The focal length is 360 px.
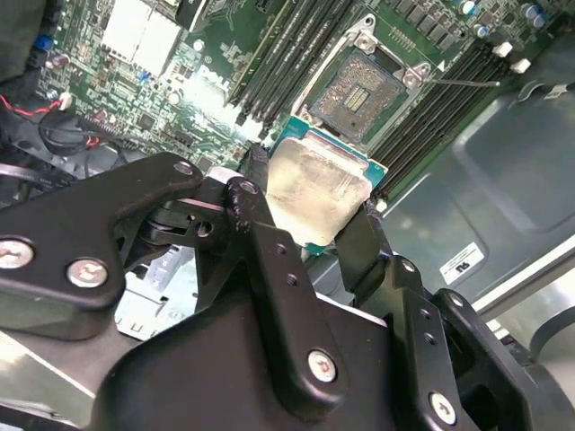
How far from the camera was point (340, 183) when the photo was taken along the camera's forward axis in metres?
0.141

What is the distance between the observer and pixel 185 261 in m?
0.282

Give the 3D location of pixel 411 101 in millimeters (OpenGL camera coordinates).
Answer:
(100, 89, -283)

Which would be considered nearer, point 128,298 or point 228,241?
point 228,241

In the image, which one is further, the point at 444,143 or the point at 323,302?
the point at 444,143

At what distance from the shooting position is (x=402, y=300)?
0.314 feet

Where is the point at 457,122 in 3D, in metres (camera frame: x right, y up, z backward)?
(0.140, 0.075, -0.289)

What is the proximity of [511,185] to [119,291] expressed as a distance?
0.248 meters

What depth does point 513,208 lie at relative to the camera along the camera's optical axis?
22.1 centimetres

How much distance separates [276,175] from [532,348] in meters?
0.352

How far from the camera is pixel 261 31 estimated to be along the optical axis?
256 mm

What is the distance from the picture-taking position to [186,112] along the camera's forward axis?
0.955 ft

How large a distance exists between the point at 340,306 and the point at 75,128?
11.70 inches

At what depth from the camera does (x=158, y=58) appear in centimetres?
26.1

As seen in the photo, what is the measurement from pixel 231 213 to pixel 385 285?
53 mm

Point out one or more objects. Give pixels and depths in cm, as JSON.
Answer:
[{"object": "thin locking lever", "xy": [467, 83], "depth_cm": 26.8}, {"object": "cpu", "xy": [314, 189], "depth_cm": 14.3}]

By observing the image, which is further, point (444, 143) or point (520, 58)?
point (444, 143)

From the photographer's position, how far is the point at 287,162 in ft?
0.448
